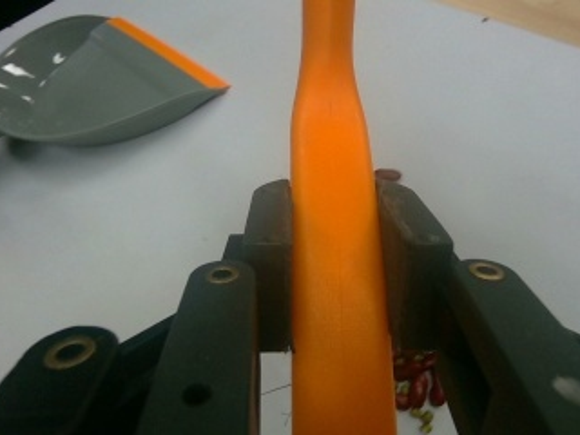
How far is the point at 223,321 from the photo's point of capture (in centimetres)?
6.2

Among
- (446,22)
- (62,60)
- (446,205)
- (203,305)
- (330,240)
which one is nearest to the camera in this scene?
(203,305)

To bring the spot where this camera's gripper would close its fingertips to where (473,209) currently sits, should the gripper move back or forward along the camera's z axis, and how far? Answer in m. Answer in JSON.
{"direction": "forward", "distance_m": 0.117}

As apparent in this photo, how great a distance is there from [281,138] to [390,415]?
22.6 centimetres

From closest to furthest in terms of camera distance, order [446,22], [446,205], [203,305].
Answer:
[203,305] < [446,205] < [446,22]

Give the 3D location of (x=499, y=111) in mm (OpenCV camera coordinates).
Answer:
(144, -73, 266)

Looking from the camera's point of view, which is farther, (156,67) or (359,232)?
(156,67)

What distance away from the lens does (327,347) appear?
82 millimetres

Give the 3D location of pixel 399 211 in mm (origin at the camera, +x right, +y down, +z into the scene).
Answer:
(25, -1, 87)

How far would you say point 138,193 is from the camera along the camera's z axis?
0.275 metres

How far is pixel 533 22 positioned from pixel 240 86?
0.259 m

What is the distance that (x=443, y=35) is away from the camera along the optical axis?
12.44 inches

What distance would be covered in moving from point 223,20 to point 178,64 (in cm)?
7.2

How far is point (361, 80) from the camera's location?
11.88 inches

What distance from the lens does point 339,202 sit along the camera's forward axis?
90 millimetres

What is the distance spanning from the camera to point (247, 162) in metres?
0.275

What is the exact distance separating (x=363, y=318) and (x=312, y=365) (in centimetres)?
1.4

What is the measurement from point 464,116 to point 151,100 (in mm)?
237

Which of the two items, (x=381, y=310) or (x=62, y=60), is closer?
(x=381, y=310)

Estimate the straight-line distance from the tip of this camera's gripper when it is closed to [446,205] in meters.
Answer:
0.147

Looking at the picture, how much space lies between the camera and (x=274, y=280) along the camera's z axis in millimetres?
78

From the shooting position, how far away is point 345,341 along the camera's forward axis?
0.082 metres

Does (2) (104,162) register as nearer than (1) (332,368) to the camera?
No

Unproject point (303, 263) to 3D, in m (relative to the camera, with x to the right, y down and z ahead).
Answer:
(0.003, 0.010, 0.088)

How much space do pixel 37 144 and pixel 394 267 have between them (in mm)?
331

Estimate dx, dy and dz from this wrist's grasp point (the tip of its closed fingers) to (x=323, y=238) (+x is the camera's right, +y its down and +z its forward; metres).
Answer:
(-0.005, -0.002, -0.023)

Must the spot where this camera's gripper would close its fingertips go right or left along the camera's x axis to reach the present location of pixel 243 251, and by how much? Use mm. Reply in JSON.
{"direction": "left", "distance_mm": 21}
